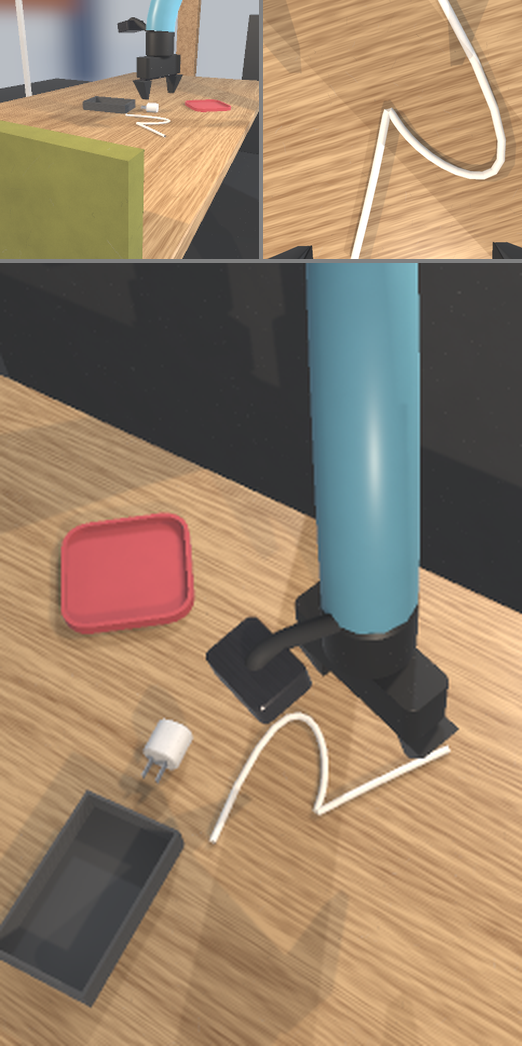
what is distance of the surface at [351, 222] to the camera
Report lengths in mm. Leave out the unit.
245
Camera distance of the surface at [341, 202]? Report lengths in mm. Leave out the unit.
242
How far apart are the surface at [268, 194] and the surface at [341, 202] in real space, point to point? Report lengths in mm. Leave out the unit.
55
